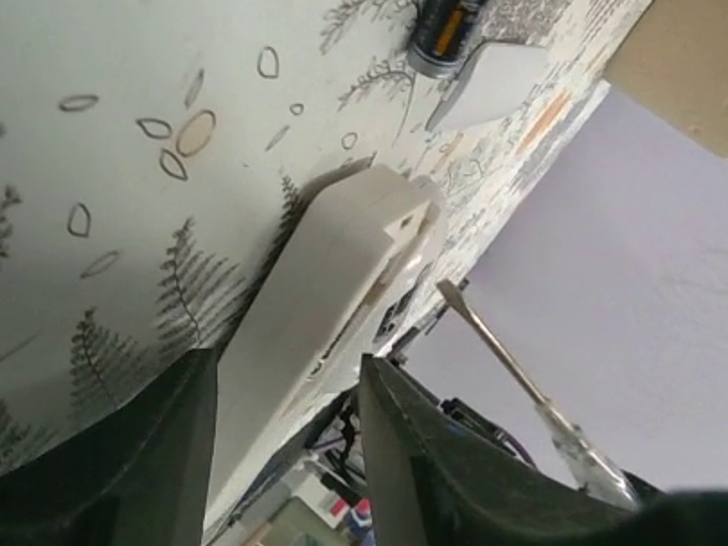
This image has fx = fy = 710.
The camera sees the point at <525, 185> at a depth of 26.6 inches.
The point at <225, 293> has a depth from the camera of 5.6 inches.
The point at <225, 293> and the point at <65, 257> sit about 2.4 inches from each other.
